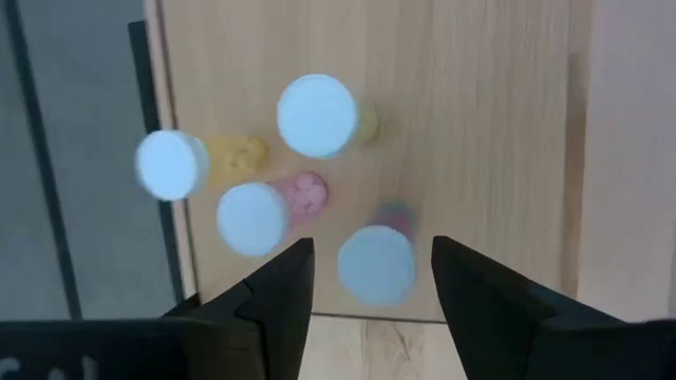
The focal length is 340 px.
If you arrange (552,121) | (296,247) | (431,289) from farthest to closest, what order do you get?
(431,289) > (552,121) > (296,247)

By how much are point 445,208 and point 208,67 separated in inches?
5.63

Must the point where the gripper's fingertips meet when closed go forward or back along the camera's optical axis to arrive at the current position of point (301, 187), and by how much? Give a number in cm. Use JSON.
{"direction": "forward", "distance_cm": 5.8}

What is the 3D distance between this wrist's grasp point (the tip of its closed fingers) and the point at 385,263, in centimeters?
0.6

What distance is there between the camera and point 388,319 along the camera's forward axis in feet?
0.59

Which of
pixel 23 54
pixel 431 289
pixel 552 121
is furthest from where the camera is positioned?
pixel 23 54

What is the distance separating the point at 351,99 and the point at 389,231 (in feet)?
0.14

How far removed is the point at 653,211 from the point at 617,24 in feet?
0.33

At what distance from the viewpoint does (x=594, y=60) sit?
0.18m

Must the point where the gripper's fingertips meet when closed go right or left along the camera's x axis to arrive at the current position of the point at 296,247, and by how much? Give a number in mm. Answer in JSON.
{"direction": "left", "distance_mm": 23}

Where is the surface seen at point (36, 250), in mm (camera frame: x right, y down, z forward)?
(-1171, 220, 1300)

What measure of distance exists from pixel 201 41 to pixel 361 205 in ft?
0.40

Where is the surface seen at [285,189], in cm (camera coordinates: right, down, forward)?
(-2.5, -0.2, 15.7)

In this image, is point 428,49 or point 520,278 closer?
point 520,278

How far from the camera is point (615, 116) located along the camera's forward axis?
179 millimetres

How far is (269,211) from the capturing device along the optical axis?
118 millimetres

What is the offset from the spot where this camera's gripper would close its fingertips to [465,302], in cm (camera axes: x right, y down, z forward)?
(2.0, 0.7, -2.7)

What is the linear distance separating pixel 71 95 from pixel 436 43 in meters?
1.39

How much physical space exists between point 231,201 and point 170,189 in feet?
0.08

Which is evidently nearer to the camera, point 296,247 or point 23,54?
point 296,247

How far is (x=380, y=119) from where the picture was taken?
0.17 m

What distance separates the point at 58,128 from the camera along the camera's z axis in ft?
3.84

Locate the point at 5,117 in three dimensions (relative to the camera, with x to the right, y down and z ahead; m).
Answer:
(-1.209, -0.273, 1.223)

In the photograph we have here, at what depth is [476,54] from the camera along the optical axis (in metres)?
0.15

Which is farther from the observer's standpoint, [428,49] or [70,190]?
[70,190]

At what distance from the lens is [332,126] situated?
10.7 cm

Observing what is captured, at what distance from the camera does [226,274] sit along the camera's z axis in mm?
203
